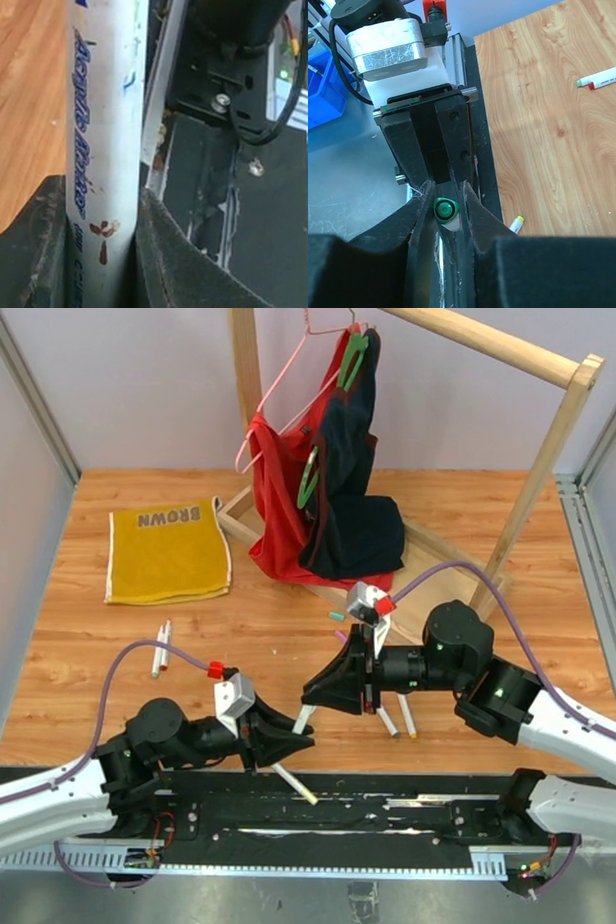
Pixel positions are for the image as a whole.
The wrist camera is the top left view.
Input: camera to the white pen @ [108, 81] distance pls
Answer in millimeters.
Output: 96
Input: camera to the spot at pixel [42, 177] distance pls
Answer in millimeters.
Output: 362
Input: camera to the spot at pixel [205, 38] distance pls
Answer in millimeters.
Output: 473
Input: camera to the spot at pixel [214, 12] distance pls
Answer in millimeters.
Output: 461
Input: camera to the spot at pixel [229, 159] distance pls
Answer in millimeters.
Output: 420
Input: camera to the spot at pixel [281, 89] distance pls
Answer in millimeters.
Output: 489
